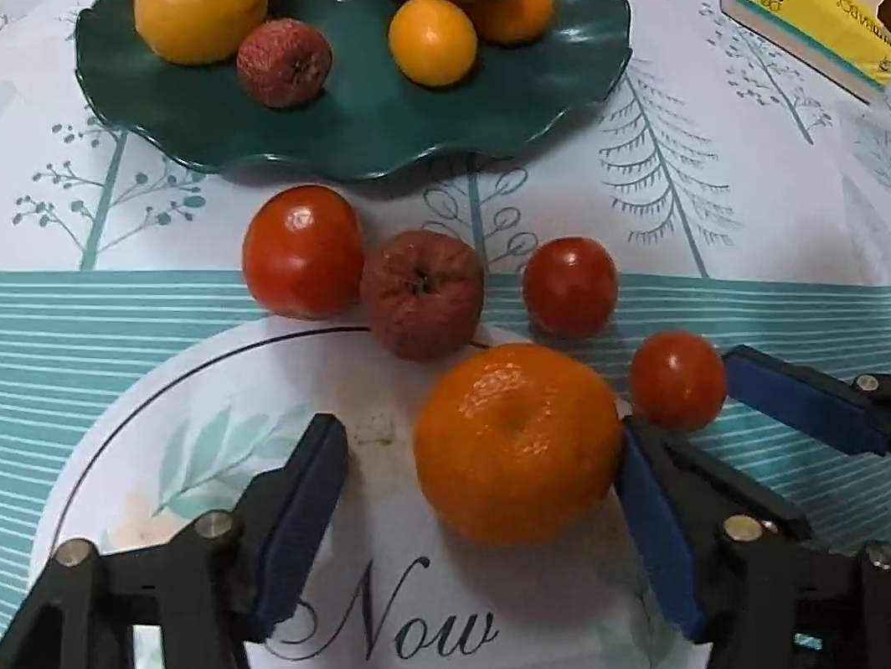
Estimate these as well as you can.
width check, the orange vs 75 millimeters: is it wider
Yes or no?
No.

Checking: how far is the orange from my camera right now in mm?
About 97 millimeters.

